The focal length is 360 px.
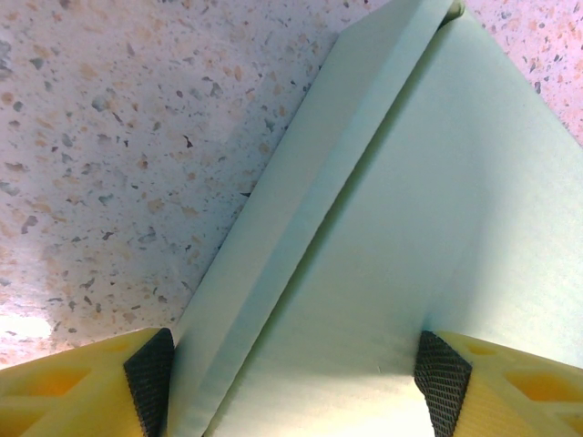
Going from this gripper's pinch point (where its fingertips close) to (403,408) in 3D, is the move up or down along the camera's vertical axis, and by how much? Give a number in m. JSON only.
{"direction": "down", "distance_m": 0.018}

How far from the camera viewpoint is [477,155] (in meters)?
0.082

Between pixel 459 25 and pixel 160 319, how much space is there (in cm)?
10.5

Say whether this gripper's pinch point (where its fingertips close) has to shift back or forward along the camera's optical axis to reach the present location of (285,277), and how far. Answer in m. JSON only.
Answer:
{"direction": "back", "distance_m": 0.021}

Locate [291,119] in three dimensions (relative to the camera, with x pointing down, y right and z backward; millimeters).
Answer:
(-28, 0, -102)

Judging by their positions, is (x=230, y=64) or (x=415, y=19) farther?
(x=230, y=64)

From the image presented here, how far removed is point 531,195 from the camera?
9.2 centimetres

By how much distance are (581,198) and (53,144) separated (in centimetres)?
13.9

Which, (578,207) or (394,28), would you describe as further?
(578,207)

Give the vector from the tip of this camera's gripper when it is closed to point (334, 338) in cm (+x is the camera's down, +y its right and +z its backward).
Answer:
(-0.7, 0.9, 1.2)

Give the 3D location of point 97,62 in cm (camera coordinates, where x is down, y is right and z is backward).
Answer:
(-3.6, -4.5, -8.1)

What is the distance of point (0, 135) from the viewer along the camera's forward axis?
0.079 m

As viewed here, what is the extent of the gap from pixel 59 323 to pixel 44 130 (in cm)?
5.0

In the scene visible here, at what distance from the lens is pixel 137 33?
0.270 ft

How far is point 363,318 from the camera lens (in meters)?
0.083

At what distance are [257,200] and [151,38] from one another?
0.047 meters

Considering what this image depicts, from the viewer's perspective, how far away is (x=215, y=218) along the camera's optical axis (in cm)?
10.1

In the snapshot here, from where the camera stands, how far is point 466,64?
75 millimetres

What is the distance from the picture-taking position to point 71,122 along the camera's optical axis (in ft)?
0.271

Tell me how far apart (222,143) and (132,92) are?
0.025m

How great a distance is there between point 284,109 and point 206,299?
0.056 metres

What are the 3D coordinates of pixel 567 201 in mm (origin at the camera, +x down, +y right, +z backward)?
(-5, 77, -97)

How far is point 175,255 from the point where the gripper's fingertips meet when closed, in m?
0.042

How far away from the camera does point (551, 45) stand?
12.9 centimetres
